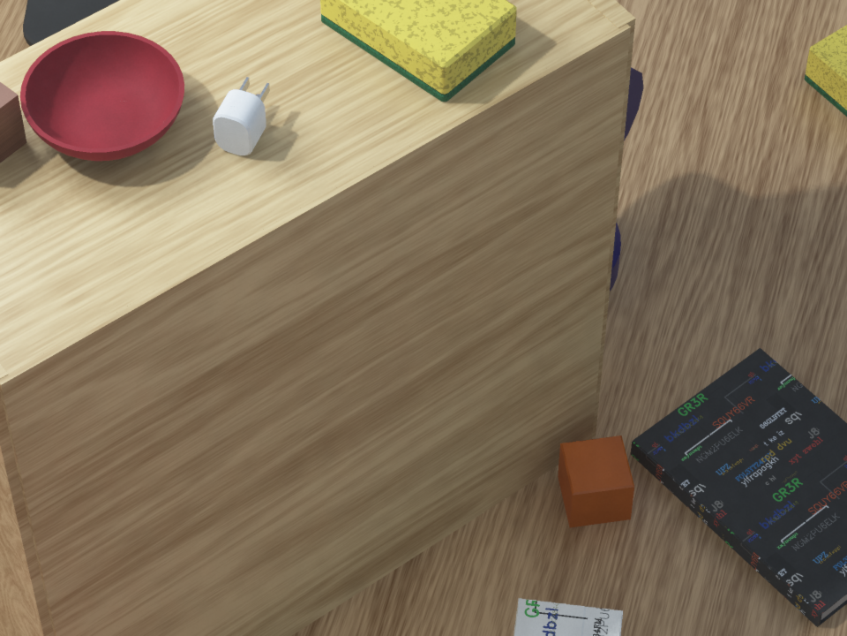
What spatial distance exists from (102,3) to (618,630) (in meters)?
0.762

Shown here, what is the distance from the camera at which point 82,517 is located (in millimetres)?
1512

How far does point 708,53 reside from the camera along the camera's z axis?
6.955 feet

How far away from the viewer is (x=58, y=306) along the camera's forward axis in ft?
4.612

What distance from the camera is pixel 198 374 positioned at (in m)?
1.489

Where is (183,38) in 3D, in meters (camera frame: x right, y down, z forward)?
(-0.143, -0.166, 1.528)

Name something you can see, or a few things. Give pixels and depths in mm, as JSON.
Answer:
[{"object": "cube", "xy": [595, 481], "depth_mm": 1808}, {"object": "book", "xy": [762, 477], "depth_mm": 1844}]

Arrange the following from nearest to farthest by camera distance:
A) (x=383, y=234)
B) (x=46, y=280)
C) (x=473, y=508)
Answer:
(x=46, y=280) < (x=383, y=234) < (x=473, y=508)

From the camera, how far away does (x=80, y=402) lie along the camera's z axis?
1.432 m

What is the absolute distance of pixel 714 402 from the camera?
1.884m

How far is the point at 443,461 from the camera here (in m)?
1.753

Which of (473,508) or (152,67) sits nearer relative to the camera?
(152,67)

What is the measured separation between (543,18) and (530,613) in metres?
0.405

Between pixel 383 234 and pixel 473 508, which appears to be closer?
pixel 383 234

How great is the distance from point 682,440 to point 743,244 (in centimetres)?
20.7

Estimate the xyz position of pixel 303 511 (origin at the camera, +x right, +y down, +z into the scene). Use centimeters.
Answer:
(-7.9, 12.7, 167.6)

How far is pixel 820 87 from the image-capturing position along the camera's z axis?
2.089m

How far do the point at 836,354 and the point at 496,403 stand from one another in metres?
0.323
